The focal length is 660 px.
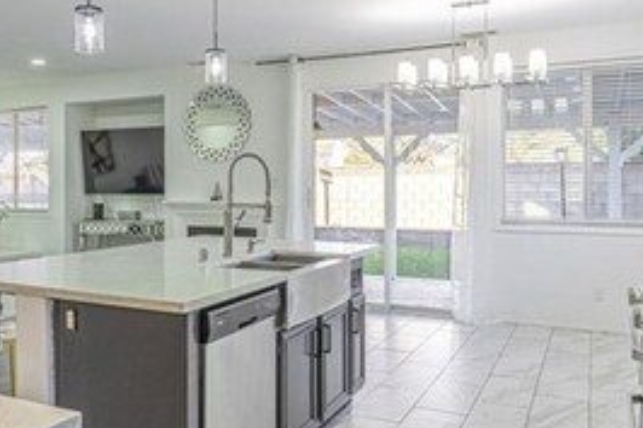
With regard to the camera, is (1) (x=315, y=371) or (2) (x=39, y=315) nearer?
(2) (x=39, y=315)

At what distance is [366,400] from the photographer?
4.04 m

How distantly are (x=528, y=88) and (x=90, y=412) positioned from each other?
4.81m

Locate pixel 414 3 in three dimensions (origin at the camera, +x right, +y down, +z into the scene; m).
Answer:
(0.63, -1.50, 4.76)

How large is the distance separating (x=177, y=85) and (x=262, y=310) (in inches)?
203

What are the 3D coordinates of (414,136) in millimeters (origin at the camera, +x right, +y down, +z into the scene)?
(860, -764, 6559)

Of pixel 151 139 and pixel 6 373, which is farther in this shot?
pixel 151 139

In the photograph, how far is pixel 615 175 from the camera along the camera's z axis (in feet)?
19.1

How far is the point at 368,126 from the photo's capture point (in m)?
6.72

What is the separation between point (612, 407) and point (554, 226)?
2.22 meters

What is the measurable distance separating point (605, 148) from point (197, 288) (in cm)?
453

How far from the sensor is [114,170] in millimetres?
7985

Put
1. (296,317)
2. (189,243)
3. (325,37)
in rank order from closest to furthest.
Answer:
(296,317)
(189,243)
(325,37)

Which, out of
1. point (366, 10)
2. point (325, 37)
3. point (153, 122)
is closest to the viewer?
point (366, 10)

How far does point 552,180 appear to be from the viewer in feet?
19.7

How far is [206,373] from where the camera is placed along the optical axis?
7.64ft

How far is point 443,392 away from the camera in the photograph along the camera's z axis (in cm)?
422

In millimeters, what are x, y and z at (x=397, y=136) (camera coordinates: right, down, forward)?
(706, -773, 6619)

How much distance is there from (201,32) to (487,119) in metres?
2.60

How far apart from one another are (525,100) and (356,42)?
5.12ft

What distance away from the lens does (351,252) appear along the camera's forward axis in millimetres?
3727

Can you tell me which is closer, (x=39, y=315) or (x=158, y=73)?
(x=39, y=315)

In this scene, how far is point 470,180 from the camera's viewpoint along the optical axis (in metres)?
6.06
